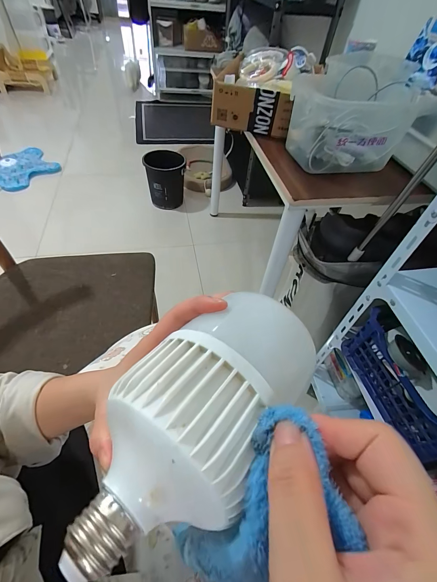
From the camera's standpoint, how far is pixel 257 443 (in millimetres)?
124

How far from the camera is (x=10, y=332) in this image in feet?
2.02

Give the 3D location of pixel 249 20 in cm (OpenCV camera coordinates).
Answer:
(16.7, -144.2, 142.5)

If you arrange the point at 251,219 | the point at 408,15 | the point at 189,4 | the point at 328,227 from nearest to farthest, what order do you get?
the point at 328,227 → the point at 408,15 → the point at 251,219 → the point at 189,4

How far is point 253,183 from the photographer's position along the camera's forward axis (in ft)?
5.06

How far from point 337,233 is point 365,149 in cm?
18.5

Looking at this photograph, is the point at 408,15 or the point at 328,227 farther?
the point at 408,15

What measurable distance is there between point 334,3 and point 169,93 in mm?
1734

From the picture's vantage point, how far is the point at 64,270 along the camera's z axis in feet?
2.46

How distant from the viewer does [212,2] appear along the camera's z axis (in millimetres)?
1965

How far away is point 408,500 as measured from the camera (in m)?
0.09

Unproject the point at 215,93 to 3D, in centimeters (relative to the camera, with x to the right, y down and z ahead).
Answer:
(-0.8, -48.8, 65.8)

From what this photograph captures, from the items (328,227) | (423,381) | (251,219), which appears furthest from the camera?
(251,219)

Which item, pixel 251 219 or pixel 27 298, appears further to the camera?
pixel 251 219

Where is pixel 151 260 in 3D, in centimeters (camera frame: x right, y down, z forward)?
(-19.8, -8.9, 79.1)

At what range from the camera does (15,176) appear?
155.3 centimetres

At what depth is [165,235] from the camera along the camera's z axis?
68.21 inches

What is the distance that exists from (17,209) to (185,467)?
1.94m

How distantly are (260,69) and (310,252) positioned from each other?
0.54m

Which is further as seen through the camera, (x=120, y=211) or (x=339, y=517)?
(x=120, y=211)

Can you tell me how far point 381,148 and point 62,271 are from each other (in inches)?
33.26

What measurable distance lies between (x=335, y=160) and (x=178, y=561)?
0.77 meters

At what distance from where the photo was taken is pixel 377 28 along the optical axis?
101.8cm
